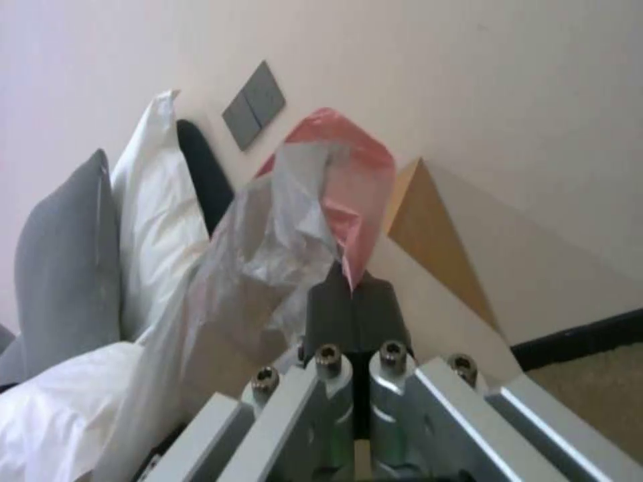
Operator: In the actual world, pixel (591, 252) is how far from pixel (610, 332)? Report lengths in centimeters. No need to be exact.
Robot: 14cm
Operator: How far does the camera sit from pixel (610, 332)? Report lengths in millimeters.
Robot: 644mm
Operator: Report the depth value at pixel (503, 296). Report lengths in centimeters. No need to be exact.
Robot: 72cm
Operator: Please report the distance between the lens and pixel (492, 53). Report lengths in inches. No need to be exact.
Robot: 23in
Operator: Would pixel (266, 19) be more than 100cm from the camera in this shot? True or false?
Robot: false
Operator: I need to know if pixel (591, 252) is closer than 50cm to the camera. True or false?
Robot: false
